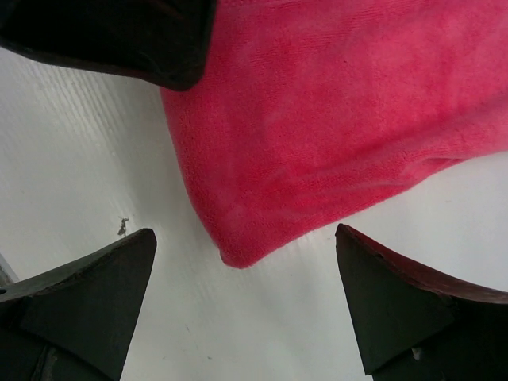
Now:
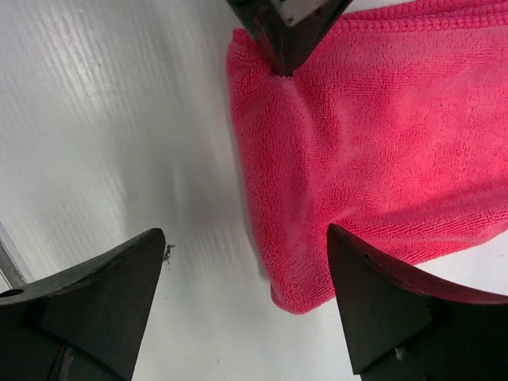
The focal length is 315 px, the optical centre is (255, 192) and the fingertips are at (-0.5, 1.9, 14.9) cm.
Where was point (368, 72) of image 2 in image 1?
[268, 43]
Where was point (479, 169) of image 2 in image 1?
[398, 117]
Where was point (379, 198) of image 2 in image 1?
[305, 155]
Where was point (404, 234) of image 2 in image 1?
[331, 183]
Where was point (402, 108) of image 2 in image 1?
[308, 69]
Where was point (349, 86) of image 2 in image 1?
[254, 58]
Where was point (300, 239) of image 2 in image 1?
[235, 201]
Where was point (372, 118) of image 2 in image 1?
[283, 82]
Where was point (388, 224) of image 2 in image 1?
[317, 177]
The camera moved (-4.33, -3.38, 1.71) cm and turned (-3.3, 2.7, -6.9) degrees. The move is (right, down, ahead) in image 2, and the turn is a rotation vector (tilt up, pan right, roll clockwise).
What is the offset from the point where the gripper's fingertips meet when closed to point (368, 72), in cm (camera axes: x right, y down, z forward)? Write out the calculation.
Match in image 1: (268, 43)
Lens distortion: small
Corrected for the turn = (268, 43) rotated by (3.3, -2.7, 6.9) degrees = (273, 22)
Disparity in x = 273 − 368 = -95 px
Pixels from centre = 273 − 255 = 18 px
Depth = (focal length × move right − pixels from centre × move ahead) ÷ disparity = (315 × (-4.33) − 18 × 1.71) ÷ (-95) = (-1363.95 − 30.78) ÷ (-95) = -1394.73 ÷ (-95) = 14.7 cm
Right of the camera = (x − centre x) × depth ÷ focal length = (368 − 255) × 14.7 ÷ 315 = 5.3 cm
Down from the camera = (y − centre y) × depth ÷ focal length = (72 − 192) × 14.7 ÷ 315 = -5.6 cm
From the fingertips = (right, down, depth) − fingertips = (5.3, -5.6, 14.7) − (-0.5, 1.9, 14.9) = (5.8, -7.5, -0.2) cm
If I closed now, would that point be between the fingertips? no
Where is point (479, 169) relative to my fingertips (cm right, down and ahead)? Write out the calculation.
Match in image 1: (398, 117)
Lens distortion: small
Corrected for the turn = (398, 117) rotated by (3.3, -2.7, 6.9) degrees = (391, 116)
Disparity in x = 391 − 479 = -88 px
Pixels from centre = 391 − 255 = 136 px
Depth = (focal length × move right − pixels from centre × move ahead) ÷ disparity = (315 × (-4.33) − 136 × 1.71) ÷ (-88) = (-1363.95 − 232.56) ÷ (-88) = -1596.51 ÷ (-88) = 18.1 cm
Right of the camera ≈ 13.1 cm
Down from the camera ≈ -1.4 cm
From the fingertips = (right, down, depth) − fingertips = (13.1, -1.4, 18.1) − (-0.5, 1.9, 14.9) = (13.6, -3.3, 3.2) cm
If I closed now, would that point be between the fingertips? no
